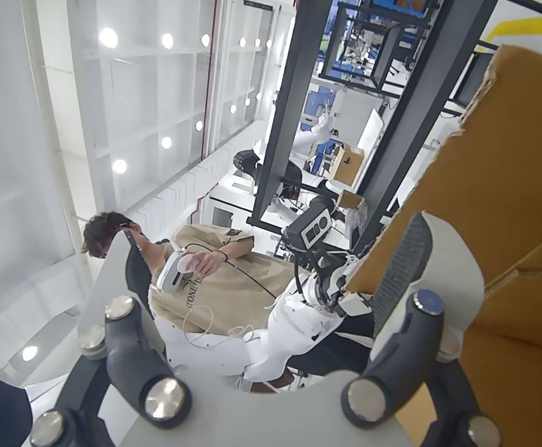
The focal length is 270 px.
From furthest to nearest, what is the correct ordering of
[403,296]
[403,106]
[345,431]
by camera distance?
[403,106], [403,296], [345,431]

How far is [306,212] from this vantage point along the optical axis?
38.0 centimetres

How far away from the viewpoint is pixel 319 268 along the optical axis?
1.295ft

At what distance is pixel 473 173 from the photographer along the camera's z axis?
0.657 feet

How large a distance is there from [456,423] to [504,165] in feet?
0.64

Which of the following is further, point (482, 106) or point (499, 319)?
point (499, 319)

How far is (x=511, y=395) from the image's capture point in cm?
22.0

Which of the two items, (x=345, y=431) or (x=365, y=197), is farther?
(x=365, y=197)

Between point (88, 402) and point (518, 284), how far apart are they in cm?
29.1

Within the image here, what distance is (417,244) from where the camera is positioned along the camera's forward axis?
0.275ft

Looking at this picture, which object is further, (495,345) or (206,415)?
(495,345)

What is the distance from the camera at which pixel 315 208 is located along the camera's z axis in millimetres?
382

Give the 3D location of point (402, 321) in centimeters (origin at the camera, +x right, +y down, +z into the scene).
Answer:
(3.3, 2.6, 7.1)

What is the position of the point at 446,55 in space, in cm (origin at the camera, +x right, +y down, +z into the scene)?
(37.1, -35.0, 51.8)

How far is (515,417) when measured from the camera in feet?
0.69

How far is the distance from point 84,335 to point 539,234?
28.2 centimetres

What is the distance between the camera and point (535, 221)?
191 millimetres

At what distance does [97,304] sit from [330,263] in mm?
334

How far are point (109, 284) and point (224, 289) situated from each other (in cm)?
84.7

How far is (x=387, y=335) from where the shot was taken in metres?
0.08

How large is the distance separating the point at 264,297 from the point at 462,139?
0.77 meters

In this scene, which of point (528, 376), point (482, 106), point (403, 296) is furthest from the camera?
point (528, 376)

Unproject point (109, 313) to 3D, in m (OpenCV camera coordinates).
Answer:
(-0.045, 0.025, 0.078)
